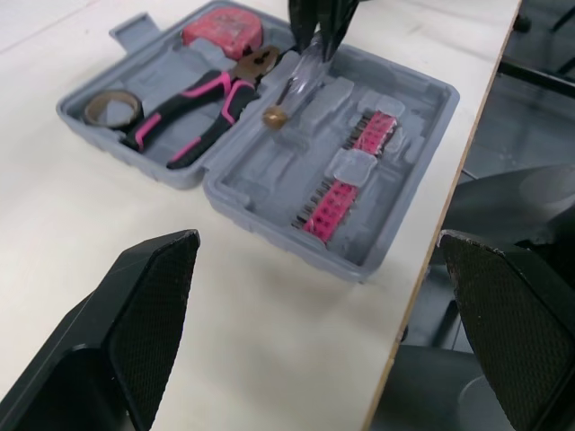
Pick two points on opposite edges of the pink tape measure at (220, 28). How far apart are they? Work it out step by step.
Physical size ≈ 6.5 cm
Edges: (193, 20), (261, 41)
Size in the image = √((261 - 193)² + (41 - 20)²) = 71 px
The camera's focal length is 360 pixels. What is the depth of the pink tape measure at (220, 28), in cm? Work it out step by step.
Distance from the camera = focal length × physical size / size in the image = 360 × 6.5 / 71 = 33.0 cm
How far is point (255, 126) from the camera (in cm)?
25.3
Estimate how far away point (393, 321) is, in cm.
20.0
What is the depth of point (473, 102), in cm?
31.1
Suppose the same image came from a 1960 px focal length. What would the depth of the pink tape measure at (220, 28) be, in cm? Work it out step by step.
Distance from the camera = focal length × physical size / size in the image = 1960 × 6.5 / 71 = 179.4 cm
